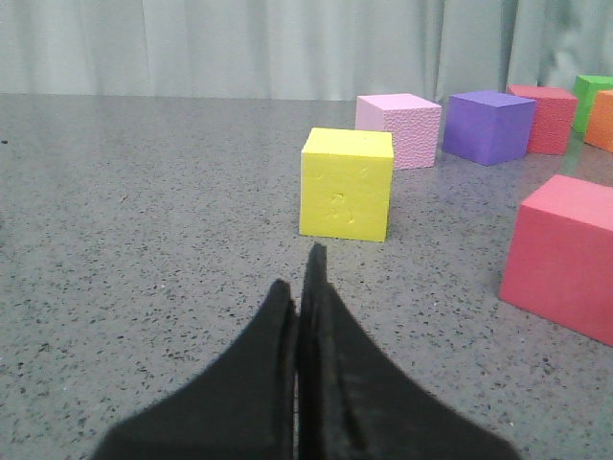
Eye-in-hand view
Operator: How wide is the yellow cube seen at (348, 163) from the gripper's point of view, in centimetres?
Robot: Width-wise, the yellow cube seen at (348, 163) comes in at 5.8 cm.
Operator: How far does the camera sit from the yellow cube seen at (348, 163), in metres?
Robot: From the viewpoint of this photo, the yellow cube seen at (348, 163) is 0.303 m away.
